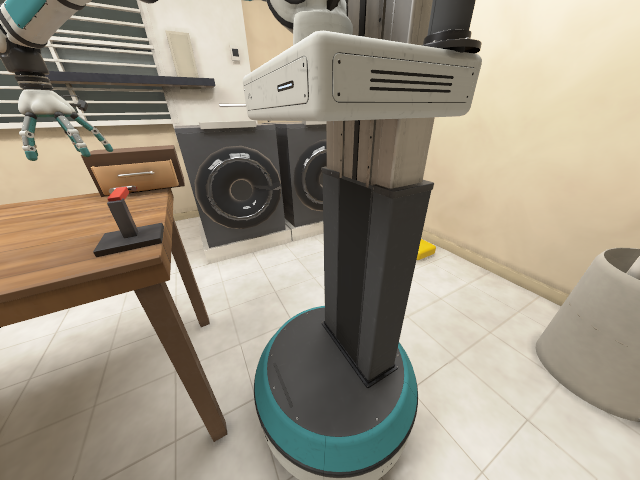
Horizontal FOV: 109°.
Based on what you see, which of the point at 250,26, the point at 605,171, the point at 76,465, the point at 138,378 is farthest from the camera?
the point at 250,26

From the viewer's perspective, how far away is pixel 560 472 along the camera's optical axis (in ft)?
2.484

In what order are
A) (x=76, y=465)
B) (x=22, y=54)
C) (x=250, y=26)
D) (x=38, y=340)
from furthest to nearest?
(x=250, y=26) > (x=38, y=340) > (x=76, y=465) > (x=22, y=54)

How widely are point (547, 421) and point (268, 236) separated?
191.2 cm

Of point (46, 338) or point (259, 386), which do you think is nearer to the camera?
point (259, 386)

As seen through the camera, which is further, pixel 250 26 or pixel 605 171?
pixel 250 26

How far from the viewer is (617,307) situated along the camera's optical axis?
2.653 feet

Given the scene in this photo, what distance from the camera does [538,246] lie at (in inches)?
56.93

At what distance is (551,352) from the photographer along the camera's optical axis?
1.039 metres

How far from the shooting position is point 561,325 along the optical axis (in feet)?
3.297

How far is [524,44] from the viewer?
127.8 cm

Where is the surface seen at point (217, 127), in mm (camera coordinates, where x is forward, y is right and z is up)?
(1513, -677, 743)

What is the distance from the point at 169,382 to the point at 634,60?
2.497 meters

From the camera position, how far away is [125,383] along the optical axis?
1041 mm

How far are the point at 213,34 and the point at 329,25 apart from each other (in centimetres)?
261.8

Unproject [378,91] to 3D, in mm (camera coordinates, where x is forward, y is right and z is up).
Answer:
(269, 69, 174)

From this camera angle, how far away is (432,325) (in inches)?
50.83

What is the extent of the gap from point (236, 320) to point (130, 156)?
95.5 centimetres

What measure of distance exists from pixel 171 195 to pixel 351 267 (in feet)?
2.709

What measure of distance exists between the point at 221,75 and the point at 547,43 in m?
2.520

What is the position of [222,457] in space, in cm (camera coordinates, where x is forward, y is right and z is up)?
(80.7, -34.4, -76.7)

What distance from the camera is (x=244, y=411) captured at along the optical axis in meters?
0.932

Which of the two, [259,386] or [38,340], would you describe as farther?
[38,340]
